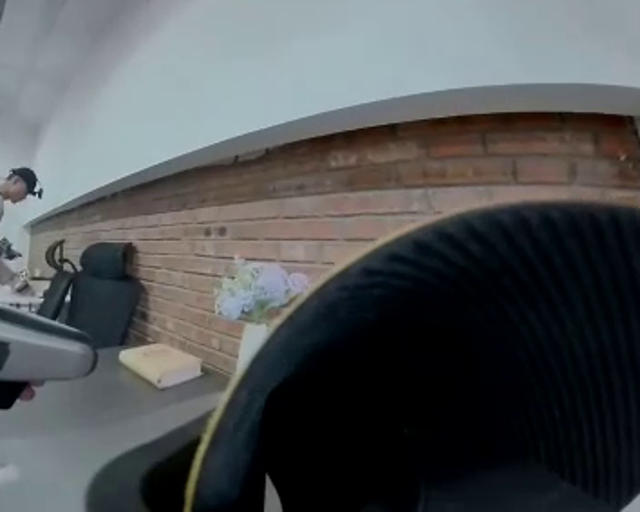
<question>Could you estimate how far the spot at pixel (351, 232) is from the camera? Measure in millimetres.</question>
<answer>approx. 645 millimetres</answer>
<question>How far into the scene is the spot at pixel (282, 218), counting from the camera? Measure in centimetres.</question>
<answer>approx. 73.0 centimetres</answer>
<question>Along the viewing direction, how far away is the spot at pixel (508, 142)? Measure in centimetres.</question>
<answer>approx. 50.8 centimetres</answer>
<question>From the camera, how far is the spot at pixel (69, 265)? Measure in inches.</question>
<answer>approx. 45.4 inches</answer>
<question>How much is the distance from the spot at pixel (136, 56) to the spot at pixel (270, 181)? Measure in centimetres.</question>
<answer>approx. 120.3 centimetres</answer>
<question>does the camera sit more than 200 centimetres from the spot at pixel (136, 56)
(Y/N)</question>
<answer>N</answer>
